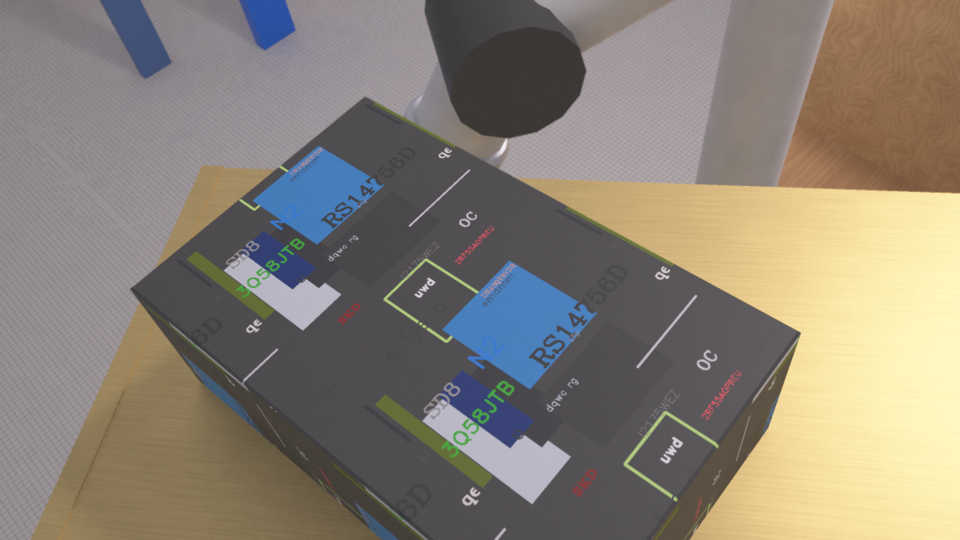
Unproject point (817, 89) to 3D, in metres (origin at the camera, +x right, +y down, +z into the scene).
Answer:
(0.468, -0.250, 1.193)

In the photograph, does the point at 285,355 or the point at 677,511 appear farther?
the point at 285,355

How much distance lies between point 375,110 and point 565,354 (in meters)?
0.11

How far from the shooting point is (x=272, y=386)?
226 millimetres

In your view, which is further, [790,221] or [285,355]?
[790,221]

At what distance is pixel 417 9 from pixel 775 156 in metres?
2.31

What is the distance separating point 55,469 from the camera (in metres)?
1.91

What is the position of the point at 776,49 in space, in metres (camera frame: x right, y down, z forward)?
(0.187, -0.139, 0.543)

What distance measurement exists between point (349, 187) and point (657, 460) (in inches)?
4.92

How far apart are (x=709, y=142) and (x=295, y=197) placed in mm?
442

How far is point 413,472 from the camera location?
207 mm

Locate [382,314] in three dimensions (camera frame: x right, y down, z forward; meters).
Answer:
(-0.027, 0.012, 0.235)

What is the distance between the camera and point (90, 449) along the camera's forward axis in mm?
284

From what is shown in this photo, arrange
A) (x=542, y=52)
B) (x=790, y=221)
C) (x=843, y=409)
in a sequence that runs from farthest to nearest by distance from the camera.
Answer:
(x=542, y=52) > (x=790, y=221) > (x=843, y=409)

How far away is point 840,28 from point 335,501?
105.2 cm

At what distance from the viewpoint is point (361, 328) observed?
23.3cm

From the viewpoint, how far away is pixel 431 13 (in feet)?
1.72

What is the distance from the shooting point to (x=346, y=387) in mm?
223

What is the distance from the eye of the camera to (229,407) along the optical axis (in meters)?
0.29

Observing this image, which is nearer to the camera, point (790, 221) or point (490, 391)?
point (490, 391)

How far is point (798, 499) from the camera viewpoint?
0.814 feet

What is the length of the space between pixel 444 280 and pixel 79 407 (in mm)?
2015

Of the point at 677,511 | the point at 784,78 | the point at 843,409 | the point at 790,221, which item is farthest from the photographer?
the point at 784,78
